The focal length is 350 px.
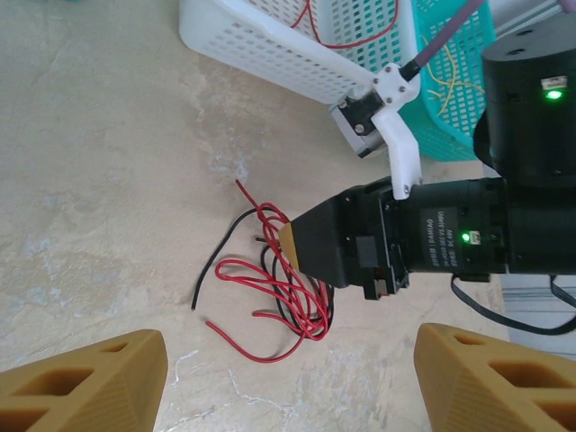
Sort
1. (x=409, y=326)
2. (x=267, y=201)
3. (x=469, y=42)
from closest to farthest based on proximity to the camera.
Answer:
(x=267, y=201)
(x=409, y=326)
(x=469, y=42)

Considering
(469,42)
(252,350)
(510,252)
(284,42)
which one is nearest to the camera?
(510,252)

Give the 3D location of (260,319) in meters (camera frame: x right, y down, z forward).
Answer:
(-0.022, 0.095, 0.318)

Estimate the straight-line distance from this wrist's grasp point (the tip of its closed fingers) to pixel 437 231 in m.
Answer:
0.132

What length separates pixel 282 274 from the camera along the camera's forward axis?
0.341 m

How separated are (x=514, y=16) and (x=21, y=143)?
0.939 m

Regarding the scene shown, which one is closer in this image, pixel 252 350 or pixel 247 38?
pixel 247 38

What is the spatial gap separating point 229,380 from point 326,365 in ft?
0.364

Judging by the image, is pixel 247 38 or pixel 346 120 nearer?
pixel 346 120

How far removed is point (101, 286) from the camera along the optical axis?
0.243 meters

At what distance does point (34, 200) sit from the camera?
228 mm

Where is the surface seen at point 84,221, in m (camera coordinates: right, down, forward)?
(-0.140, 0.006, 0.244)

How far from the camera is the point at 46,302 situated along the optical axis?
0.727ft

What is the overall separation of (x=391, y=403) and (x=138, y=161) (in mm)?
379

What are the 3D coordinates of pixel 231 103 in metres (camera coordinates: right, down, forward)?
(-0.052, -0.108, 0.344)

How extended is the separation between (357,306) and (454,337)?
330 millimetres

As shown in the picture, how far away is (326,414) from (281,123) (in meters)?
0.301

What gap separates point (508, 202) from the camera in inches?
6.71

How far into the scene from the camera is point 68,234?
0.776 feet

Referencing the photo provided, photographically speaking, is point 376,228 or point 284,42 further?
point 284,42

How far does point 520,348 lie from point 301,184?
0.315m

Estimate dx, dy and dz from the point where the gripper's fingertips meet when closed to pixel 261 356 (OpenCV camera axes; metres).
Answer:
(-0.021, 0.093, 0.217)

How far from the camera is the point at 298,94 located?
0.408 m

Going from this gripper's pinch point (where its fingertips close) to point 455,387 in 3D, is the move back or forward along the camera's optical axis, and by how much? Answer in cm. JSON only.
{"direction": "back", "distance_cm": 2.0}

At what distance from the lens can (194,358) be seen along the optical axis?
27.4cm

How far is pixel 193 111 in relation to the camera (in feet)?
1.033

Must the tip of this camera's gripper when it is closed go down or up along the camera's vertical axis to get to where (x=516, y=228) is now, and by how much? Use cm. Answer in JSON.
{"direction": "up", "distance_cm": 2.7}
